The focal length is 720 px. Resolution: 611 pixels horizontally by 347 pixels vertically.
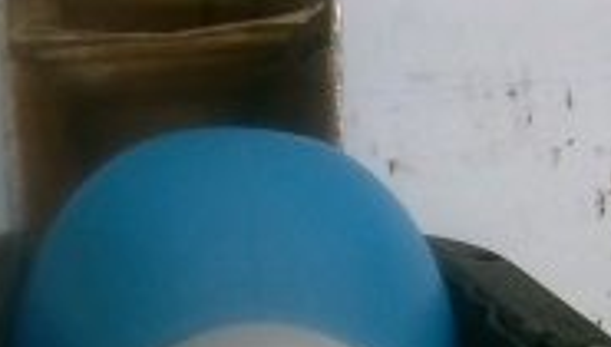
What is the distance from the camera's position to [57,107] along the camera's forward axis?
0.28 m

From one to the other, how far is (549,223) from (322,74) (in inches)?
9.35

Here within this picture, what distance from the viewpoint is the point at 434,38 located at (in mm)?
419

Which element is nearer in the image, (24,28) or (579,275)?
(24,28)

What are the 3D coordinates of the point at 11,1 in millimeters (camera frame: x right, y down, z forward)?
(-94, -56, 221)

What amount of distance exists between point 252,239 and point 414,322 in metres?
0.02

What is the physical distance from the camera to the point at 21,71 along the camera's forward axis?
22.7 centimetres

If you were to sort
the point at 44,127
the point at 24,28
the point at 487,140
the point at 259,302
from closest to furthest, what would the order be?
the point at 259,302 < the point at 24,28 < the point at 44,127 < the point at 487,140

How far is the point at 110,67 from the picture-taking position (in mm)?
273

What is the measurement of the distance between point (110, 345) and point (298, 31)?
0.18 meters

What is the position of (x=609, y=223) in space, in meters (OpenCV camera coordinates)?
(0.162, 0.029, 0.436)

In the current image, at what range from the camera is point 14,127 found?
212 millimetres

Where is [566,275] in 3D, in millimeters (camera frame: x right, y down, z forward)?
(140, 58, 430)

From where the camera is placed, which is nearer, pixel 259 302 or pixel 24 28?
pixel 259 302

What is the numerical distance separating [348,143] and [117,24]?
0.14 m

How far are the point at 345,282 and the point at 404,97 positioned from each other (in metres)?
0.34

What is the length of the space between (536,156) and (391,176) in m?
0.08

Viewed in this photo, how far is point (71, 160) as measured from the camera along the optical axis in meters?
0.30

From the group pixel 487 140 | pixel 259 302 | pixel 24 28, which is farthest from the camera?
pixel 487 140

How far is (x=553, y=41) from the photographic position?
43.4 centimetres

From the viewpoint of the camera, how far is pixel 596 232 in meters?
0.43

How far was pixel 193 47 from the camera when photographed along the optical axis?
10.03 inches

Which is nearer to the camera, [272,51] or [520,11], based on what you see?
[272,51]
